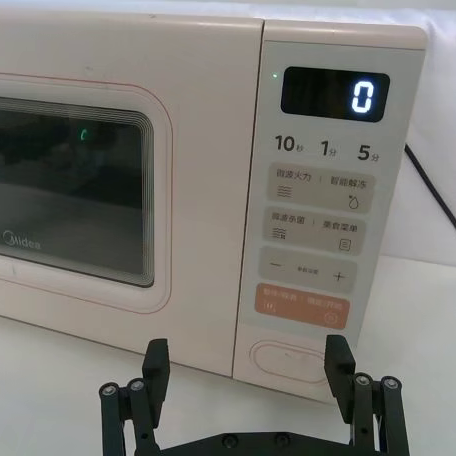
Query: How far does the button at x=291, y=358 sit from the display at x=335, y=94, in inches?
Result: ~6.7in
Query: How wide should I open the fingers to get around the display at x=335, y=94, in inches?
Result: ~0.9in
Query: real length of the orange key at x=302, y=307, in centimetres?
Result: ~5.8cm
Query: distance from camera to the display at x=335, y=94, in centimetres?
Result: ~19.9cm
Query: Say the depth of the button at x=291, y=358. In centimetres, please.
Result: ~26.6cm
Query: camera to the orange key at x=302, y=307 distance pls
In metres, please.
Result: ~0.248m
